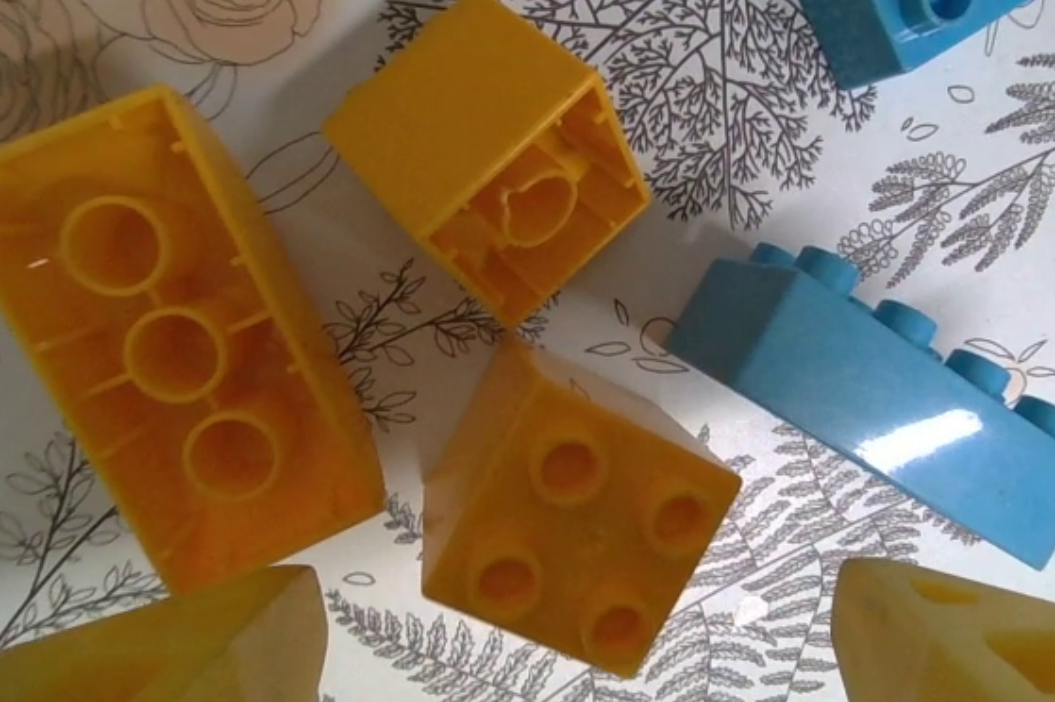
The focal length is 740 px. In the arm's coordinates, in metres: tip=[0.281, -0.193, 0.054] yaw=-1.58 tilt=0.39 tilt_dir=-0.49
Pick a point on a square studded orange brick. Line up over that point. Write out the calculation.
Square studded orange brick: pixel (578, 523)
Going straight down, the gripper lands at: (579, 594)
Gap right in the picture: about 0.000 m
Gap up in the picture: about 0.010 m
Picture right, in the arm's axes = (cos(yaw), sin(yaw)) = (cos(-1.58), sin(-1.58)) = (-0.009, -1.000)
Picture up, in the arm's axes = (-sin(yaw), cos(yaw)) = (1.000, -0.009)
Move = gap right * picture right + gap up * picture up = 0.000 * (-0.009, -1.000) + 0.010 * (1.000, -0.009) = (0.010, 0.000) m
Goal = tip + move = (0.281, -0.193) + (0.010, 0.000) = (0.291, -0.193) m
Length of the move = sqrt(0.010^2 + 0.000^2) = 0.010 m
Lined up before moving (within 0.02 m)? 0.010 < 0.02, so yes
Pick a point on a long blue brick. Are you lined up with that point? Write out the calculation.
Long blue brick: pixel (889, 401)
Going straight down, the gripper lands at: (579, 594)
Gap right in the picture: about 0.048 m
Gap up in the picture: about 0.021 m
Picture right, in the arm's axes = (cos(yaw), sin(yaw)) = (cos(-1.58), sin(-1.58)) = (-0.009, -1.000)
Picture up, in the arm's axes = (-sin(yaw), cos(yaw)) = (1.000, -0.009)
Move = gap right * picture right + gap up * picture up = 0.048 * (-0.009, -1.000) + 0.021 * (1.000, -0.009) = (0.021, -0.048) m
Goal = tip + move = (0.281, -0.193) + (0.021, -0.048) = (0.302, -0.241) m
Length of the move = sqrt(0.021^2 + (-0.048)^2) = 0.052 m
Lined up (within 0.02 m)? 0.052 >= 0.02, so no
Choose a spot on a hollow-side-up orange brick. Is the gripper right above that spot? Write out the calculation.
Hollow-side-up orange brick: pixel (493, 155)
Going straight down, the gripper lands at: (579, 594)
Gap right in the picture: about -0.009 m
Gap up in the picture: about 0.056 m
Picture right, in the arm's axes = (cos(yaw), sin(yaw)) = (cos(-1.58), sin(-1.58)) = (-0.009, -1.000)
Picture up, in the arm's axes = (-sin(yaw), cos(yaw)) = (1.000, -0.009)
Move = gap right * picture right + gap up * picture up = -0.009 * (-0.009, -1.000) + 0.056 * (1.000, -0.009) = (0.056, 0.008) m
Goal = tip + move = (0.281, -0.193) + (0.056, 0.008) = (0.337, -0.185) m
Length of the move = sqrt(0.056^2 + 0.008^2) = 0.057 m
Lined up (within 0.02 m)? 0.057 >= 0.02, so no
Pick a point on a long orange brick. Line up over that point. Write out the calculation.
Long orange brick: pixel (172, 344)
Going straight down, the gripper lands at: (579, 594)
Gap right in the picture: about -0.052 m
Gap up in the picture: about 0.032 m
Picture right, in the arm's axes = (cos(yaw), sin(yaw)) = (cos(-1.58), sin(-1.58)) = (-0.009, -1.000)
Picture up, in the arm's axes = (-sin(yaw), cos(yaw)) = (1.000, -0.009)
Move = gap right * picture right + gap up * picture up = -0.052 * (-0.009, -1.000) + 0.032 * (1.000, -0.009) = (0.032, 0.052) m
Goal = tip + move = (0.281, -0.193) + (0.032, 0.052) = (0.313, -0.141) m
Length of the move = sqrt(0.032^2 + 0.052^2) = 0.061 m
Lined up before moving (within 0.02 m)? 0.061 >= 0.02, so no
